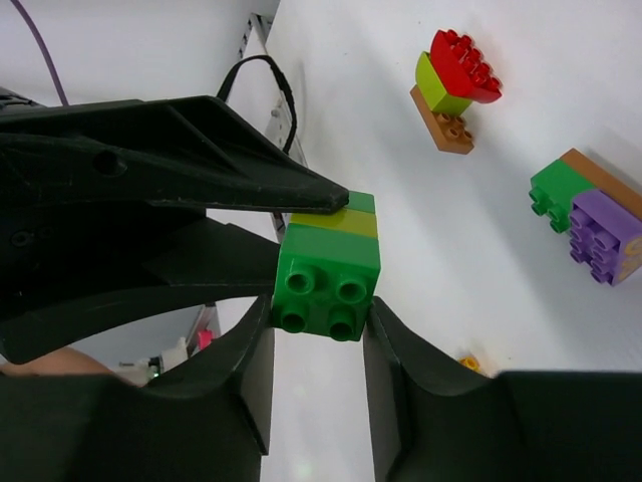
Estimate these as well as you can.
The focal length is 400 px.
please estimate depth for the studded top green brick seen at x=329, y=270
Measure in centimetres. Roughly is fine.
12 centimetres.
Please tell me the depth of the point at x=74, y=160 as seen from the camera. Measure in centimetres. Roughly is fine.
12 centimetres.
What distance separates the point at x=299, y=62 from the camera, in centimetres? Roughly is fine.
56 centimetres.
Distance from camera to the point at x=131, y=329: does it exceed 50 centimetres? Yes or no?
Yes.
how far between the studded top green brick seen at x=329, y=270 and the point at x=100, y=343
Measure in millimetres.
1186 millimetres.
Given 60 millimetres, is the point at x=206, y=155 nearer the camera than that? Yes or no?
No.
